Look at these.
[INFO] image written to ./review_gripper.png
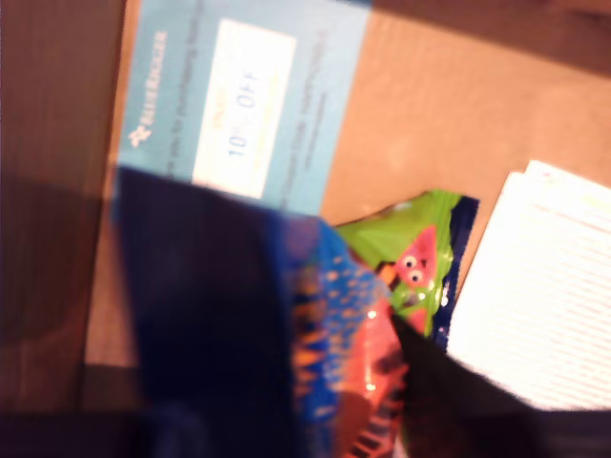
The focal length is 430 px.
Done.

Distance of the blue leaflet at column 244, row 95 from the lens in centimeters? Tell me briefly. 12.8 centimeters, roughly.
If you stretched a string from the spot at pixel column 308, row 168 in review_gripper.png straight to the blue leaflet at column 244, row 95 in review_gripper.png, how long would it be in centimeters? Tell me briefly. Somewhere around 2.9 centimeters.
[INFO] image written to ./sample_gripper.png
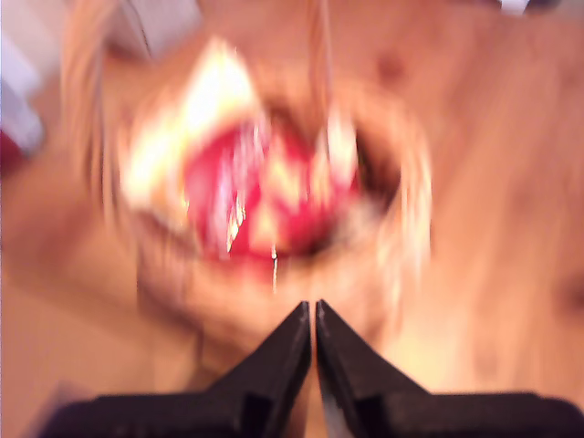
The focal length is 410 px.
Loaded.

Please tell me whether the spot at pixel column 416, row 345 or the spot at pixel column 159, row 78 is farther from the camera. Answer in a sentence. It's the spot at pixel column 159, row 78.
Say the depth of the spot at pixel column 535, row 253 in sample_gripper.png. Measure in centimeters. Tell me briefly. 32.8 centimeters, roughly.
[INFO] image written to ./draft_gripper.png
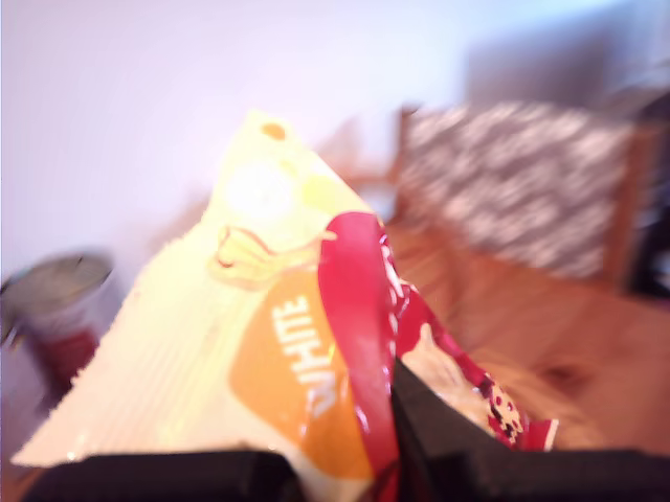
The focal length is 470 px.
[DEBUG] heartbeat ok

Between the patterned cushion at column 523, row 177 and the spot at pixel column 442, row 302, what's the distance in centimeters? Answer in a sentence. They're about 17.3 centimeters apart.
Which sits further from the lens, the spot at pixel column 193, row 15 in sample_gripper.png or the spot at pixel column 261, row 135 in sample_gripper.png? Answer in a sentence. The spot at pixel column 193, row 15 in sample_gripper.png, it's more distant.
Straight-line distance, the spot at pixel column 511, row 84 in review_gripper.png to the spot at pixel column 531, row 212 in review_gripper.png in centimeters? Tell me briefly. 4.2 centimeters
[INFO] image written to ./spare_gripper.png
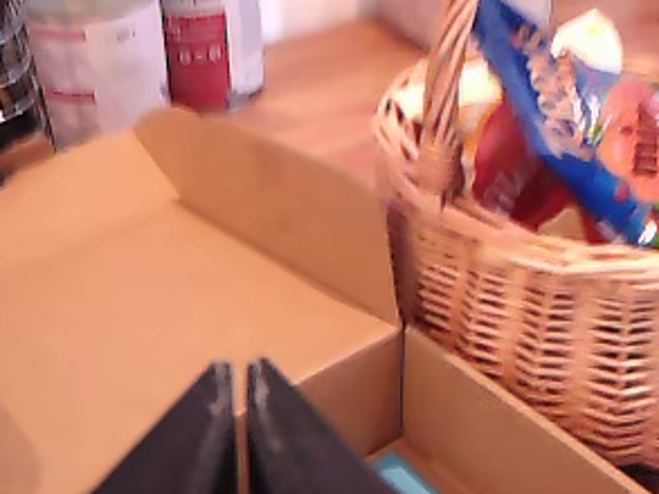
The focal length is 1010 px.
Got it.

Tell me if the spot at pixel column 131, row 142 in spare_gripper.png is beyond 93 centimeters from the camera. Nope.
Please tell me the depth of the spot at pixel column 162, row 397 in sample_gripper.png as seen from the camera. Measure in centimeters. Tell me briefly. 5.8 centimeters.
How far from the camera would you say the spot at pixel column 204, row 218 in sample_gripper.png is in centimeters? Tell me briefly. Roughly 25.9 centimeters from the viewpoint.
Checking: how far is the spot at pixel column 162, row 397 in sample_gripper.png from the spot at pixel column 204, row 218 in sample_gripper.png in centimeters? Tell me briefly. Looks like 20.6 centimeters.
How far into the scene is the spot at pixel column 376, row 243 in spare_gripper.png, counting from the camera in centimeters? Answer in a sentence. The camera is 43.6 centimeters from the spot at pixel column 376, row 243 in spare_gripper.png.
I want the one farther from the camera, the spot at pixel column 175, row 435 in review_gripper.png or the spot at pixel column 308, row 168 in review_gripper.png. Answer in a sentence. The spot at pixel column 308, row 168 in review_gripper.png is farther.
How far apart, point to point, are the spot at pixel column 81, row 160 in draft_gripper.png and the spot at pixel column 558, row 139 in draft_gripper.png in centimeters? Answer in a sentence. It's about 49.4 centimeters.
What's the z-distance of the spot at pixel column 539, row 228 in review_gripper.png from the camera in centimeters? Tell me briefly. About 14.7 centimeters.
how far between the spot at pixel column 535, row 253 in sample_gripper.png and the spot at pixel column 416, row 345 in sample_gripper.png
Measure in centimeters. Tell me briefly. Around 12.3 centimeters.
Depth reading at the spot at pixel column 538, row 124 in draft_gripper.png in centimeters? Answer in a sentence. I'd say 52.5 centimeters.
